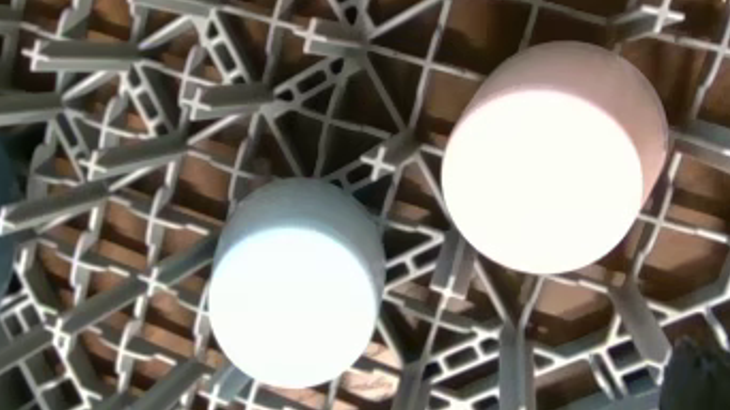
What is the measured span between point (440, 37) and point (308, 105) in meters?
0.071

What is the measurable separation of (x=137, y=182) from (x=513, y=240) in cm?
22.9

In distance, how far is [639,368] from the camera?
0.099 m

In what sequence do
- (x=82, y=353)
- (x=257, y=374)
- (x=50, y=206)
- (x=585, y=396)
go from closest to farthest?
(x=257, y=374) → (x=50, y=206) → (x=585, y=396) → (x=82, y=353)

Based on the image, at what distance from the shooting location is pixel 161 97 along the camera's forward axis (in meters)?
0.349

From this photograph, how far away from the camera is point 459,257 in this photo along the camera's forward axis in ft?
0.989

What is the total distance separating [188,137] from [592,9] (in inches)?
8.01

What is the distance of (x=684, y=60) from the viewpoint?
0.989 feet

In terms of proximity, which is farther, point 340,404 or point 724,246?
point 340,404

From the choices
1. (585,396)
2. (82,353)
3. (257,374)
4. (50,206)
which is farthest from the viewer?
(82,353)

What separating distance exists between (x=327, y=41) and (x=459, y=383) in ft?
0.579

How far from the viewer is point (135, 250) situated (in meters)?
0.379

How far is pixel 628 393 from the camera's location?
102 mm

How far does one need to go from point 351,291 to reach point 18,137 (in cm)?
23.9

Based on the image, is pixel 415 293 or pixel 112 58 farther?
pixel 415 293

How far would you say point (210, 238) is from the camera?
1.094 ft

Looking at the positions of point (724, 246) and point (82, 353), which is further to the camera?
point (82, 353)

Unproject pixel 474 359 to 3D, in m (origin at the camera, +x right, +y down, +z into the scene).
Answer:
(0.050, 0.072, 0.336)

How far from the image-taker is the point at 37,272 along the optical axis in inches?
15.38

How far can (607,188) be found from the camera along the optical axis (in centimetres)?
20.4

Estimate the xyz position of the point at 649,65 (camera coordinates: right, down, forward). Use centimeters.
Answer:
(12.2, -6.1, 30.4)

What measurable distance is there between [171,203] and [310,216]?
0.502 ft

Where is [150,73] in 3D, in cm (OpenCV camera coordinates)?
(-11.2, -6.8, 34.8)
